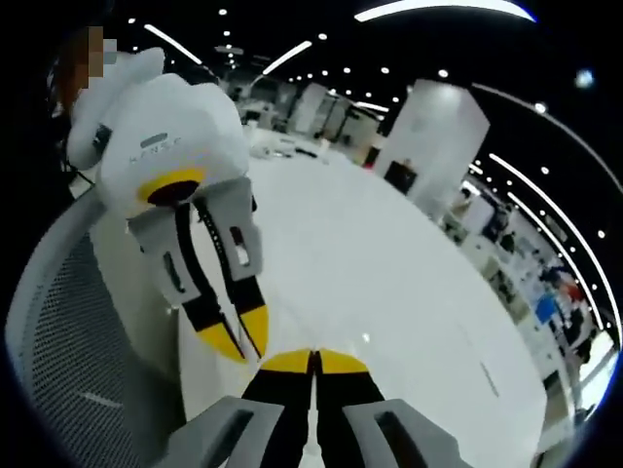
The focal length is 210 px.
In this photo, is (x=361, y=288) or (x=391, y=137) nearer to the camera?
(x=361, y=288)

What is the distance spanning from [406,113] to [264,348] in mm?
3219

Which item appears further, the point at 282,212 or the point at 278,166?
the point at 278,166

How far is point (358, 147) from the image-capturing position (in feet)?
15.327

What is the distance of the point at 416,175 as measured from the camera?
91.11 inches

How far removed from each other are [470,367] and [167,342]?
571 millimetres

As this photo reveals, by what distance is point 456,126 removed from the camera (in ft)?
5.839

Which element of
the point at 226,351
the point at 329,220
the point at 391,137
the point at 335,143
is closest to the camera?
the point at 226,351

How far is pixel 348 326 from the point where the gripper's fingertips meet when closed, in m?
0.189

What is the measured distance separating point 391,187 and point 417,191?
1.381 meters

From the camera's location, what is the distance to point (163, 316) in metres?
0.191

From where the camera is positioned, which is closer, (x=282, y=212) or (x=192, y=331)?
(x=192, y=331)

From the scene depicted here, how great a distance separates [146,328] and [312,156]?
1.092 meters

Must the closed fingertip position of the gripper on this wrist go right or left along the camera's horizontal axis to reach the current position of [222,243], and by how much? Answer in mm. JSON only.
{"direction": "left", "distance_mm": 68}

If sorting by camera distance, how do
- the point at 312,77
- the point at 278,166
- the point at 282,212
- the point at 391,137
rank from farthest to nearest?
the point at 312,77, the point at 391,137, the point at 278,166, the point at 282,212

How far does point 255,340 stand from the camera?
14.1cm

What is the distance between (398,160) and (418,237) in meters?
2.255

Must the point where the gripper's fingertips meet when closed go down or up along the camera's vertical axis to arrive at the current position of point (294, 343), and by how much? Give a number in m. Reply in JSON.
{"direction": "down", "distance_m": 0.070}

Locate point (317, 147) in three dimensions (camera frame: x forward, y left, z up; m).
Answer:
(1.345, -0.034, 0.701)

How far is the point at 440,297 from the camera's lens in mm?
472

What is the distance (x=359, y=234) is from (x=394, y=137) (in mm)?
2743

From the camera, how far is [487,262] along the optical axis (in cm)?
162.3

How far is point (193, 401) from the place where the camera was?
13.6cm

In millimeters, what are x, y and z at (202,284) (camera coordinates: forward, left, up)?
(124, 75, -26)

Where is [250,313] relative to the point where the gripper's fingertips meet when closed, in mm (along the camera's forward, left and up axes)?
(9, 56, 7)

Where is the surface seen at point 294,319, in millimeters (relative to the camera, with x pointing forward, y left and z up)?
(273, 26, -101)

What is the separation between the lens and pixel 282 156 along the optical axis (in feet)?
2.806
